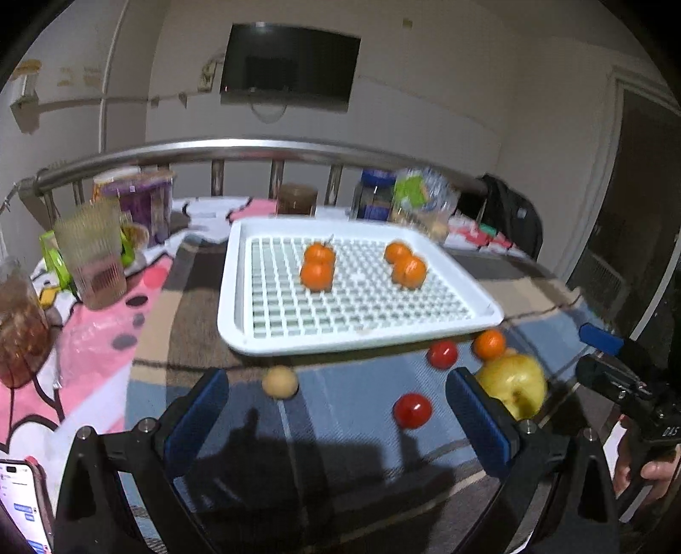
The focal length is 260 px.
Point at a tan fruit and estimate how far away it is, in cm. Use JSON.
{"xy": [280, 382], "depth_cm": 18.0}
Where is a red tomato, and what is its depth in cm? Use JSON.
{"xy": [412, 410], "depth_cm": 17.4}
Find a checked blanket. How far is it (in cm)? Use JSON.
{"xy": [341, 443], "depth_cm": 16.6}
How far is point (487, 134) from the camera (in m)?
1.613
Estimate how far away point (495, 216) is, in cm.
75.2
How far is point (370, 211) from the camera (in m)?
0.446
